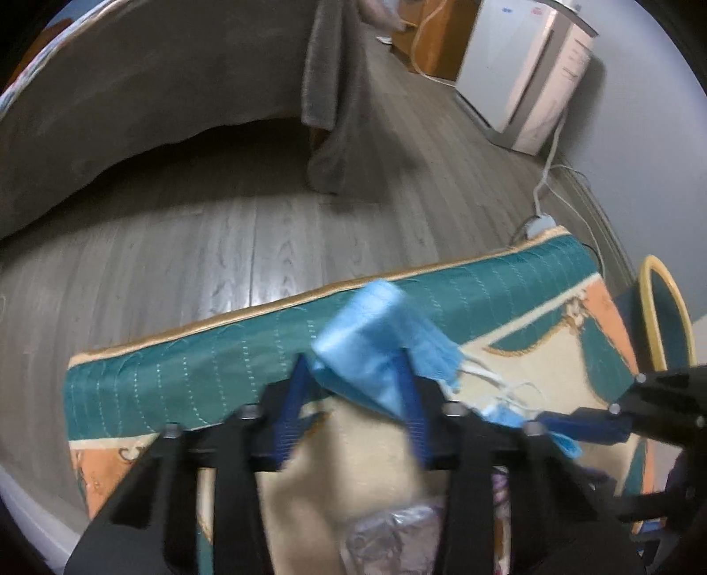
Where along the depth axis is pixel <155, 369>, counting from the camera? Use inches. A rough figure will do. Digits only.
5
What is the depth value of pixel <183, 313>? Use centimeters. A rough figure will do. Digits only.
38
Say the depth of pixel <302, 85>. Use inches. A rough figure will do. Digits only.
13
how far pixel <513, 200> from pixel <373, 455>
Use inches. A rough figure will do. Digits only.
28
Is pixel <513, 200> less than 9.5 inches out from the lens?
No.
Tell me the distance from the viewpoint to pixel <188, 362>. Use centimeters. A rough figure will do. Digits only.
13
